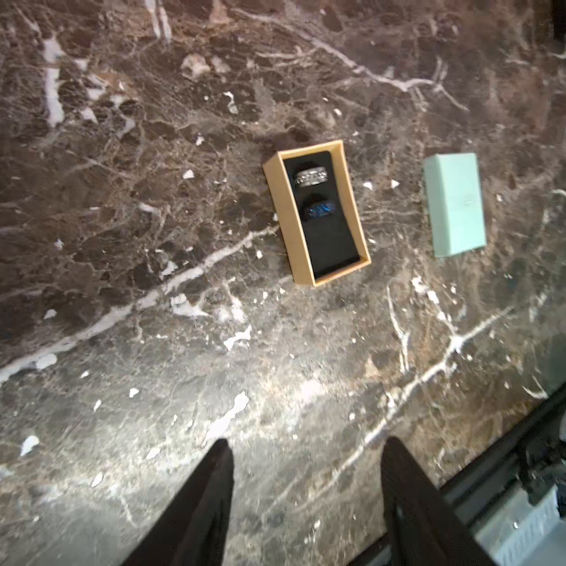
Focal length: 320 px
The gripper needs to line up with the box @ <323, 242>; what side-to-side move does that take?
13 millimetres right
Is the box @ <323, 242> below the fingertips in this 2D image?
no
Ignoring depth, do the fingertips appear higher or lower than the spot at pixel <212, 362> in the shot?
lower
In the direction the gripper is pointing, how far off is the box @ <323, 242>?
130 millimetres
